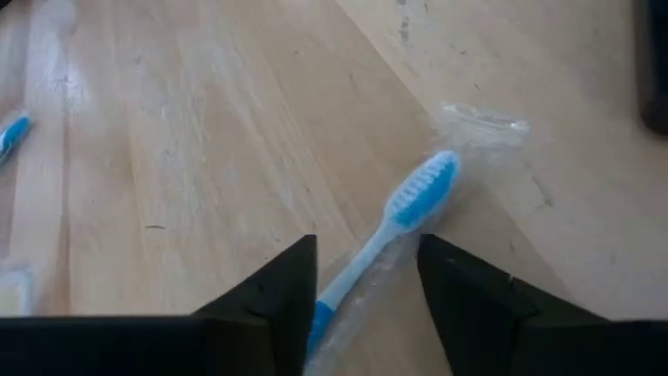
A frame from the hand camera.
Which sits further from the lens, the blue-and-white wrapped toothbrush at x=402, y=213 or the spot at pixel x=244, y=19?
Depth comparison of the spot at pixel x=244, y=19 and the blue-and-white wrapped toothbrush at x=402, y=213: the farther is the spot at pixel x=244, y=19.

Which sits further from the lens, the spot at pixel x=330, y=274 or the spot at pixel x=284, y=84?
Depth comparison of the spot at pixel x=284, y=84 and the spot at pixel x=330, y=274: the farther is the spot at pixel x=284, y=84.

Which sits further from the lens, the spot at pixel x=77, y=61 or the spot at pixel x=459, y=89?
Depth comparison of the spot at pixel x=459, y=89 and the spot at pixel x=77, y=61: the farther is the spot at pixel x=77, y=61.

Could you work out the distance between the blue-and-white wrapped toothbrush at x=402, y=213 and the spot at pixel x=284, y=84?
distance from the blue-and-white wrapped toothbrush at x=402, y=213 to the spot at pixel x=284, y=84 is roughly 85mm

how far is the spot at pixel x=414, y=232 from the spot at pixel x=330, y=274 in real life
The actual distance between the spot at pixel x=330, y=274 and the spot at pixel x=414, y=232 is close to 32mm.

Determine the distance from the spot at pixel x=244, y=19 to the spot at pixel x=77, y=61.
Measured point to point, the spot at pixel x=244, y=19 and the spot at pixel x=77, y=61 are 136mm apart.

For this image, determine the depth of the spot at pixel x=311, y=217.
Seen from the camera, the spot at pixel x=311, y=217 lies at a depth of 124mm.

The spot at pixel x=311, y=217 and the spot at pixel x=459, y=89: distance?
The spot at pixel x=459, y=89 lies at a distance from the spot at pixel x=311, y=217 of about 70mm.

